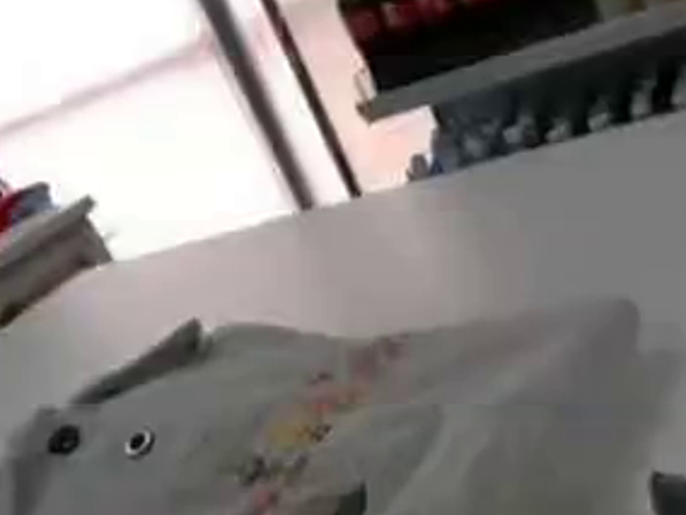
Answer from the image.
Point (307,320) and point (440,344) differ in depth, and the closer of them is point (440,344).
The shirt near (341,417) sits 33 centimeters from the camera.
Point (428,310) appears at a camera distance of 41 centimeters.
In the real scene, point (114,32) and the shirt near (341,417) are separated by 239 centimeters, point to point.
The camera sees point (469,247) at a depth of 46 centimeters.
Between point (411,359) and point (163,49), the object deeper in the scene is point (163,49).
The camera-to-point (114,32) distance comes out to 253 centimeters.
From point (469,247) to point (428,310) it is 7 centimeters.
